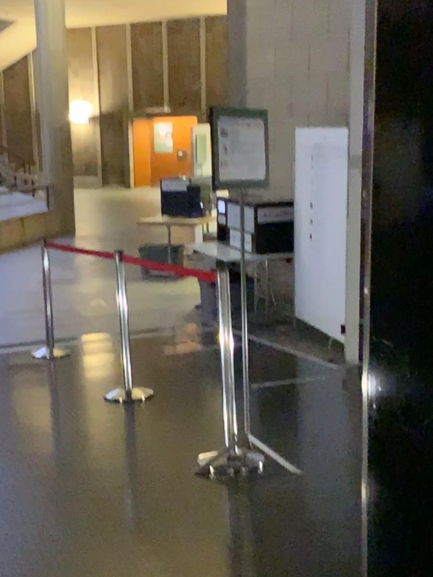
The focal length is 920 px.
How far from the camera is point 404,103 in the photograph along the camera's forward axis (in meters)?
2.01

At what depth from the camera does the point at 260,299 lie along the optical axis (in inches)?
185

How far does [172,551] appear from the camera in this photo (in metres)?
3.61

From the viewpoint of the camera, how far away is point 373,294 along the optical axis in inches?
87.3

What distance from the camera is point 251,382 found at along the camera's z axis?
4.69 metres

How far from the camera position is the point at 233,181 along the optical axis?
4642mm

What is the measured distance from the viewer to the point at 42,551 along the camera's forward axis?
3531 mm

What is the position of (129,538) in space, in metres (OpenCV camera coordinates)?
(-0.36, 1.02, 3.74)

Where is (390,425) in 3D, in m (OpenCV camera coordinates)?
(0.41, 0.32, 2.18)

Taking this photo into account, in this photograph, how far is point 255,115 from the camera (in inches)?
181

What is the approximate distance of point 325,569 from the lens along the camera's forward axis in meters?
3.38
